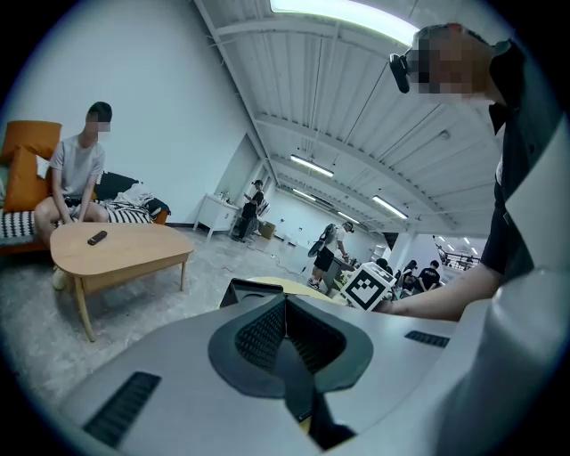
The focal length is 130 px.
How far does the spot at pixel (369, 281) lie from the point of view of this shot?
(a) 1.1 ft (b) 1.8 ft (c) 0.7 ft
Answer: (c)
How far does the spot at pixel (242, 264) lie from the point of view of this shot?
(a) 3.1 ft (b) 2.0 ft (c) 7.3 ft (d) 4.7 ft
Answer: (c)
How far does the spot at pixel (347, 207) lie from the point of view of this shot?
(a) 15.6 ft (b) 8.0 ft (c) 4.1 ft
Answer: (a)
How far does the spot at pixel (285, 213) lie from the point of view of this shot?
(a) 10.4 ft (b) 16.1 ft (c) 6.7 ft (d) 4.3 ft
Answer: (b)
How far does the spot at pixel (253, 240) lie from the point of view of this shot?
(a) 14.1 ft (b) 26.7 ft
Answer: (a)
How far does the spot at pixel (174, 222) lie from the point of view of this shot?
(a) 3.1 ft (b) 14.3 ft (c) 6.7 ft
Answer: (c)
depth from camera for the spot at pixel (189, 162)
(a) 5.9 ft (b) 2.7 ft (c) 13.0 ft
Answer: (a)
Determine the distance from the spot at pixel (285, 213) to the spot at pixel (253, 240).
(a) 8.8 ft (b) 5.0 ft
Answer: (b)
